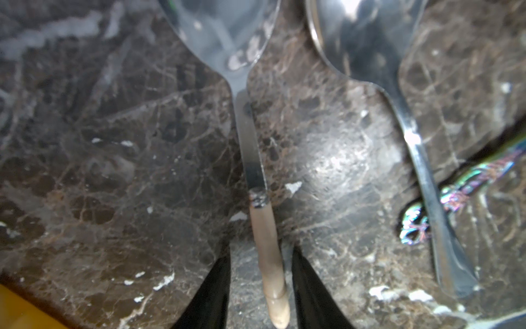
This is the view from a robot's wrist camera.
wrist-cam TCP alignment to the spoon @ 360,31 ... Right: 3.3 centimetres, up: 9.6 centimetres
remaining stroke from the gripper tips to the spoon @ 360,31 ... 0.8 centimetres
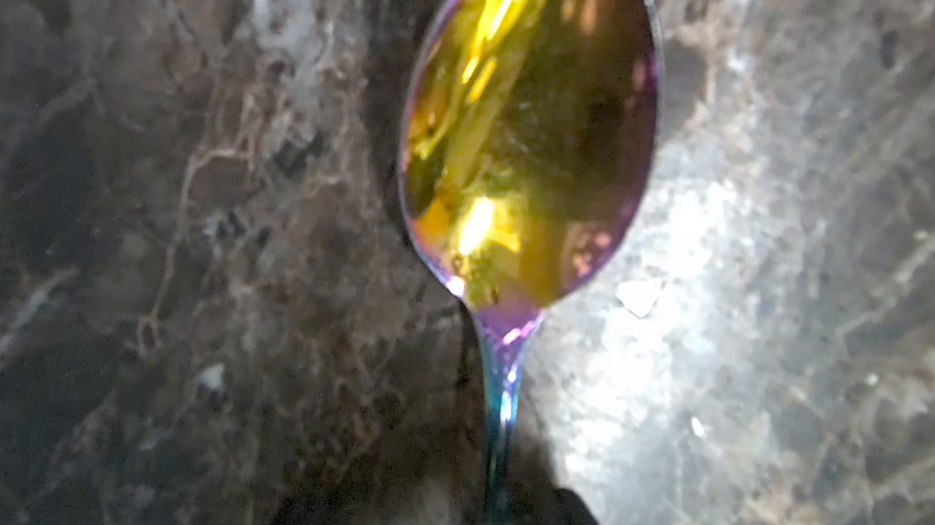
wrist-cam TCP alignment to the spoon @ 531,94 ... Right: 1.5 centimetres, up: 6.2 centimetres
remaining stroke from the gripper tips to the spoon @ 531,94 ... 1.5 centimetres
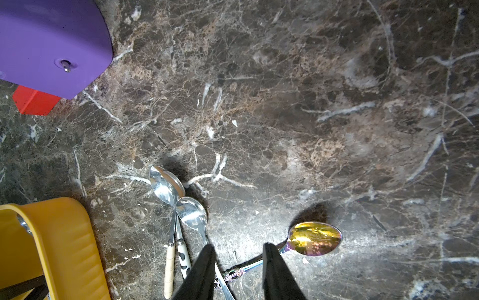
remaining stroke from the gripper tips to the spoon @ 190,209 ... 8.7 centimetres
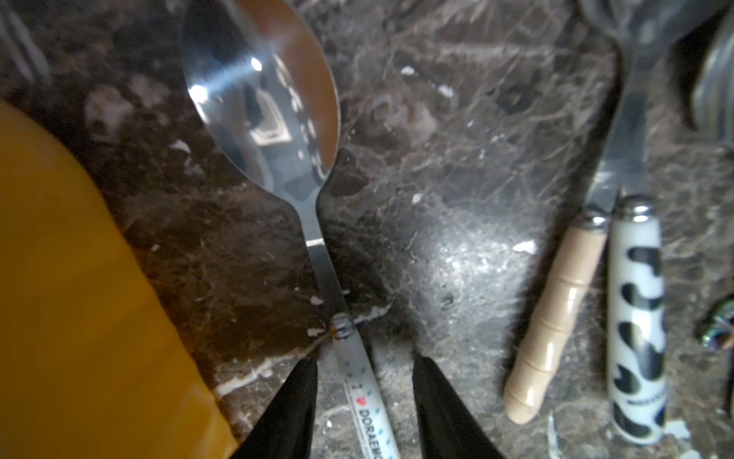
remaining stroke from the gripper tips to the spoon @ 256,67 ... 2.0 centimetres
